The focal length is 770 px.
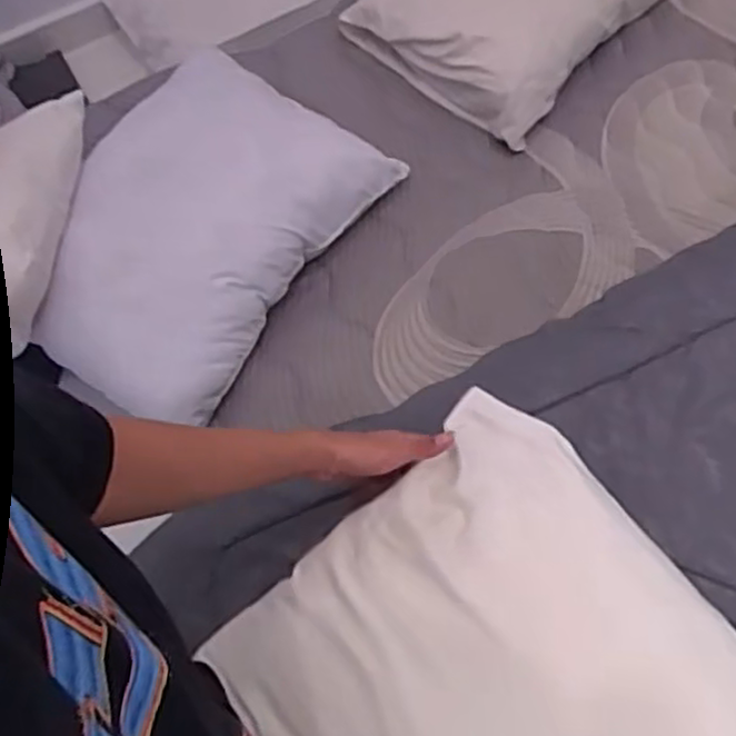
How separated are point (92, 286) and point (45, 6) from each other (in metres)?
0.770

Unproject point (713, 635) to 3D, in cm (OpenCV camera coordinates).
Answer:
(28.8, 22.3, 64.3)

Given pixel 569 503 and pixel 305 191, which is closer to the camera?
pixel 569 503

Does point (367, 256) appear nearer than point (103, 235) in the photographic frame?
No

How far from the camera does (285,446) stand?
24.65 inches

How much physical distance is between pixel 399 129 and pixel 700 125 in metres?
0.524

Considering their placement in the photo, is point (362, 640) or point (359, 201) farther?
point (359, 201)

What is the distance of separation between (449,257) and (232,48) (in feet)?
1.769

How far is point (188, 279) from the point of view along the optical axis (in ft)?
3.540

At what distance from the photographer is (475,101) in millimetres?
1277

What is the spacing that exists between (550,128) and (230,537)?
2.966 ft

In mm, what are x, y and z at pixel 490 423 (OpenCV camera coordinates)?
(114, 51, 717)

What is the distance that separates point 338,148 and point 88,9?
2.263ft

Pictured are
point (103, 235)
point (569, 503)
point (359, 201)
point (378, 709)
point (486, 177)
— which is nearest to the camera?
point (378, 709)

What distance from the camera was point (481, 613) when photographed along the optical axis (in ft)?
2.064

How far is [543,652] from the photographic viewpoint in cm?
62.1

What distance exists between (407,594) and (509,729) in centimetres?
12.7

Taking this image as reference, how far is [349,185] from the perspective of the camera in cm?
118.6

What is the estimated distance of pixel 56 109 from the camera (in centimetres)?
108.5

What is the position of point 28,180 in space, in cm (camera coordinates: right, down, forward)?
(-46.4, -25.6, 105.5)

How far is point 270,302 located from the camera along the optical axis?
3.735ft

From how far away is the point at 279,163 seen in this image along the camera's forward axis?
114.7cm

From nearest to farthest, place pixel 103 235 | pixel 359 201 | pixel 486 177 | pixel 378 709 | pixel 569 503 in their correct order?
pixel 378 709, pixel 569 503, pixel 103 235, pixel 359 201, pixel 486 177
